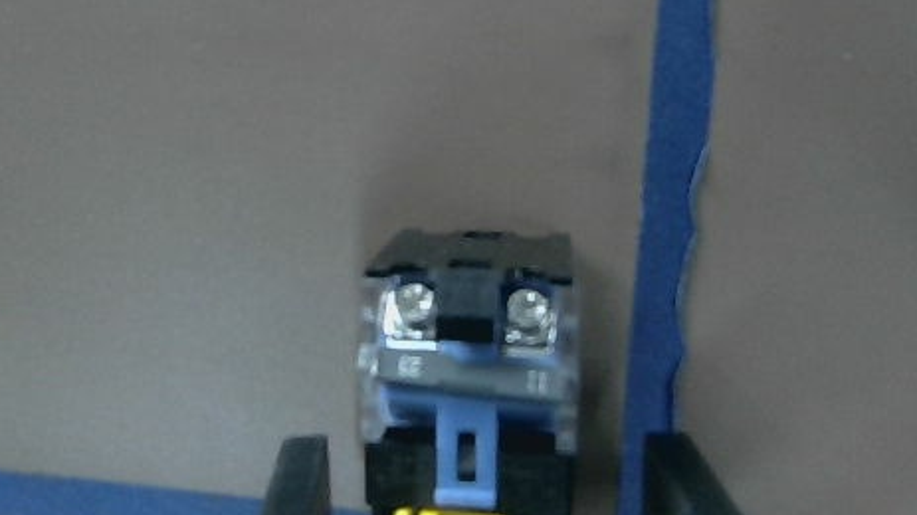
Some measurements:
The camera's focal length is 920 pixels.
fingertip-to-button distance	4.6 cm
